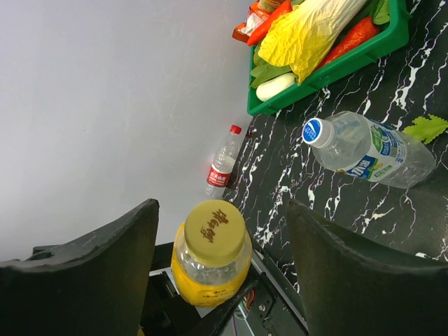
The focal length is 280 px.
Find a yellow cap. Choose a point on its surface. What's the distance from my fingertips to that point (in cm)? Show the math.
Where the fingertips would meet: at (223, 206), depth ≈ 14.9 cm
Yellow cap: at (215, 225), depth ≈ 17.4 cm
Ahead = object depth − fingertip depth = 17.4 − 14.9 = 2.5 cm
Right of the fingertips ≈ -0.6 cm
Down from the fingertips ≈ 1.5 cm
Total distance = √(ahead² + right² + down²) = √(2.5² + (-0.6)² + 1.5²) = 3.0 cm
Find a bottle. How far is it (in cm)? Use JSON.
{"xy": [352, 145], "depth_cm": 29.1}
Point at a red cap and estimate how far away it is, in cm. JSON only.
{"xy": [235, 129], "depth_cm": 79.3}
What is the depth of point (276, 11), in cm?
57.2
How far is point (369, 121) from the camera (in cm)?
30.4
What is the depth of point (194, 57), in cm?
70.5
